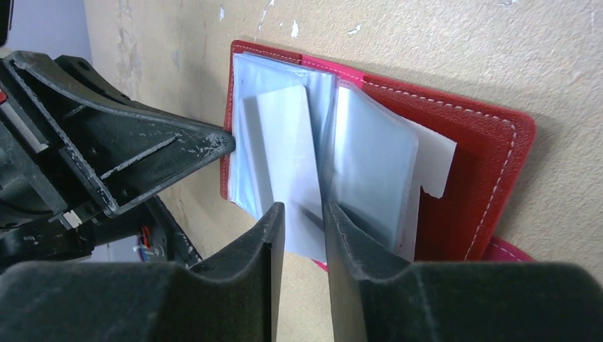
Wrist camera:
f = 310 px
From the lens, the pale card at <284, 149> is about 6.0 in away.
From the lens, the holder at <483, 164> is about 3.8 in away.
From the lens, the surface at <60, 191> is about 6.7 in away.
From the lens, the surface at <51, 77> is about 6.5 in away.
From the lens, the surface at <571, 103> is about 3.2 in away.
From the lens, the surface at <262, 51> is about 6.7 in away.
